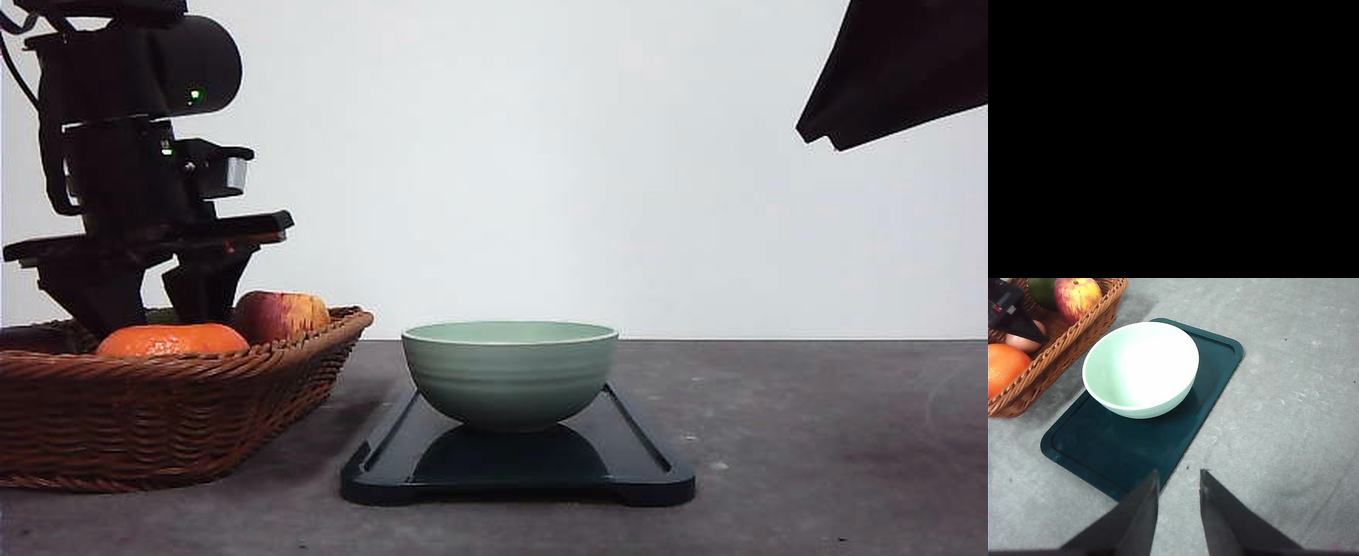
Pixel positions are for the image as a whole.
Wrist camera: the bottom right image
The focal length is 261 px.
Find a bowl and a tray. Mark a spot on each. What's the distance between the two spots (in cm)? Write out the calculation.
Bowl: pixel (1140, 367), depth: about 35.3 cm
Tray: pixel (1133, 446), depth: about 30.8 cm
Gap in the image plane: about 10.1 cm
Depth gap = 35.3 - 30.8 = 4.5 cm
Total distance = sqrt(gap in the image plane^2 + depth gap^2) = sqrt(10.1^2 + 4.5^2) = 11.1 cm
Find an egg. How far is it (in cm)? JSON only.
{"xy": [1022, 342], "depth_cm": 37.8}
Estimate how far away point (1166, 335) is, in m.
0.332
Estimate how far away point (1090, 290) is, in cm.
37.1
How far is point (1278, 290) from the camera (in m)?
0.442
